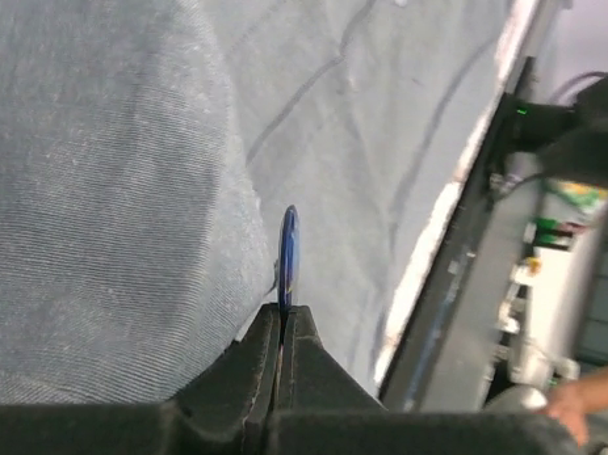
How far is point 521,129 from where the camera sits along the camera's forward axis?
645mm

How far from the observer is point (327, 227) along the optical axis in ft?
0.960

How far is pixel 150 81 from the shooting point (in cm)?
16.0

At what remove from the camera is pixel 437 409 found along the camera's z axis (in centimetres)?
65.0

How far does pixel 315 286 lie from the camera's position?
11.43 inches

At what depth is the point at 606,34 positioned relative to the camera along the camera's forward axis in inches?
32.62

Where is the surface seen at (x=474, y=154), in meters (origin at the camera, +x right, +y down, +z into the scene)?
(0.183, -0.079, 0.554)

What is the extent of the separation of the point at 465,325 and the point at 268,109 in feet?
1.808

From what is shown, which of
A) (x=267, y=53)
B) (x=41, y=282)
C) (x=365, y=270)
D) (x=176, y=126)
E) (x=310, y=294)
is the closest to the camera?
(x=41, y=282)

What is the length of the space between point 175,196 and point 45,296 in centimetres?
5.0

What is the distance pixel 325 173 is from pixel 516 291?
2.902 ft

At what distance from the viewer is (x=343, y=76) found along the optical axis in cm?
27.6

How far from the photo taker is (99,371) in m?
0.155

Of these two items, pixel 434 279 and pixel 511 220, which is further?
pixel 511 220

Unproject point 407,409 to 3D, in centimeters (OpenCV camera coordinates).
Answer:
(10.8, 19.0, 52.5)

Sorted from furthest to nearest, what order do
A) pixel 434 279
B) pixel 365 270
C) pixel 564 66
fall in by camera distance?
1. pixel 564 66
2. pixel 434 279
3. pixel 365 270

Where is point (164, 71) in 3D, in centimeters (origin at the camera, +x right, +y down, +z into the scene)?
(-4.4, -4.9, 16.3)

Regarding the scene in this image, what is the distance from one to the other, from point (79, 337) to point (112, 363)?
13 mm

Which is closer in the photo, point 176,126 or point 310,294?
point 176,126

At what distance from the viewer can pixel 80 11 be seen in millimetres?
142

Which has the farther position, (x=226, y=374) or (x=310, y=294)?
(x=310, y=294)

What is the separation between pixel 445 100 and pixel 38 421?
0.434 m
